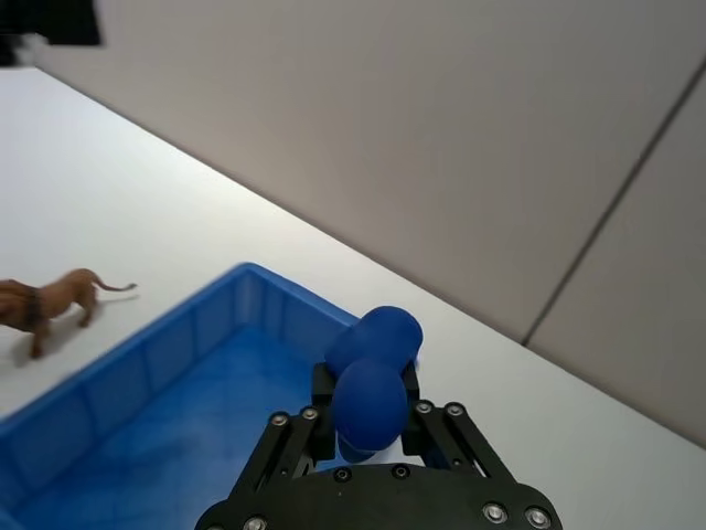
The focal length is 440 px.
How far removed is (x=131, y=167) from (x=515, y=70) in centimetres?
49.7

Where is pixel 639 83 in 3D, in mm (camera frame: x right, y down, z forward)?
(222, -140, 331)

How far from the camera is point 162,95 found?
2.089ft

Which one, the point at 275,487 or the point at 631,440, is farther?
the point at 631,440

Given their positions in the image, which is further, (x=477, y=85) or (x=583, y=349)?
(x=583, y=349)

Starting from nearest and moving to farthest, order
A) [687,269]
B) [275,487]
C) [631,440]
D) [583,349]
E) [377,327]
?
[275,487] → [377,327] → [687,269] → [631,440] → [583,349]

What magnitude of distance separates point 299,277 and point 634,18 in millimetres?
376

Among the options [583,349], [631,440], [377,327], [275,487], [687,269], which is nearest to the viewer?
[275,487]

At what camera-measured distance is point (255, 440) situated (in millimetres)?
335

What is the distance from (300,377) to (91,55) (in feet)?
2.11

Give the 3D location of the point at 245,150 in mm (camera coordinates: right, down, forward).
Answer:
(-145, -158, 595)

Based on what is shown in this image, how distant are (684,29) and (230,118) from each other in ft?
1.60

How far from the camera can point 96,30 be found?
148mm

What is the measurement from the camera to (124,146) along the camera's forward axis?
0.63 m

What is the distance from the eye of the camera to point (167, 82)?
0.62 metres

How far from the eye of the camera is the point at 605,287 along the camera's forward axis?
0.41 metres

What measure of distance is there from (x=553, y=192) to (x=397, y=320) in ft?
0.99

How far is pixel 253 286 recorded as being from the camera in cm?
39.0

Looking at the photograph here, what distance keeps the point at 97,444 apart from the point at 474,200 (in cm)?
39.0

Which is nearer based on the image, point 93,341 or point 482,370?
point 93,341

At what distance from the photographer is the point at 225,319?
389 millimetres

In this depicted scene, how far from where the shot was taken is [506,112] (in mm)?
393

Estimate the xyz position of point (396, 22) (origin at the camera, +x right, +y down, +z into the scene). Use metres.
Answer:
(0.043, -0.232, 0.413)
